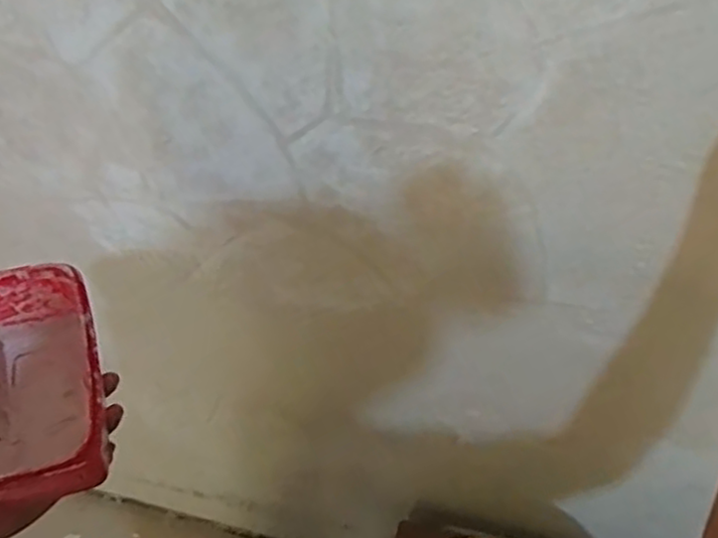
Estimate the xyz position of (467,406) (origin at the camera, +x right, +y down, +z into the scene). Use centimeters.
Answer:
(13.5, 17.1, 86.1)

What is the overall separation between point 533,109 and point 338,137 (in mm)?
156

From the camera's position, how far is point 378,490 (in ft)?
3.807

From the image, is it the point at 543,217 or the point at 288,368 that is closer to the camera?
the point at 543,217

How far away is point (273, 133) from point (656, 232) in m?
0.326

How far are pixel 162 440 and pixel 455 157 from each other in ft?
2.690

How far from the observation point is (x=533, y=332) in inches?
27.57

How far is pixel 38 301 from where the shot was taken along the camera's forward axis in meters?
0.532

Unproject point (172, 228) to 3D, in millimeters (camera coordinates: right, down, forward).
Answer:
(-195, -42, 725)

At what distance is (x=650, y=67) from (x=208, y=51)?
31.9 cm

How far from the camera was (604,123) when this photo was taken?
1.628 ft

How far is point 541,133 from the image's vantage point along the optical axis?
51.6 cm

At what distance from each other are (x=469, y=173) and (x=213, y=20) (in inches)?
9.07

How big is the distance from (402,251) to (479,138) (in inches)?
6.59

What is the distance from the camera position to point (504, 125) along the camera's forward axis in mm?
519

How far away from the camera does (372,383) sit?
34.23 inches

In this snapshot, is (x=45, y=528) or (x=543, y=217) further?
(x=45, y=528)

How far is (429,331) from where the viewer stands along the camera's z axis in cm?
75.3

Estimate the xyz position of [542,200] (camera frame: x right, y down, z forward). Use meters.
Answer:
(0.151, -0.057, 0.568)

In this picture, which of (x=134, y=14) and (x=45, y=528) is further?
(x=45, y=528)

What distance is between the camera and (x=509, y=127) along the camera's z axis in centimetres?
51.9

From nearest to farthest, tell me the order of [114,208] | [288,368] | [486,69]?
[486,69] < [114,208] < [288,368]

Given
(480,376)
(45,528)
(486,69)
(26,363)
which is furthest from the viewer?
(45,528)
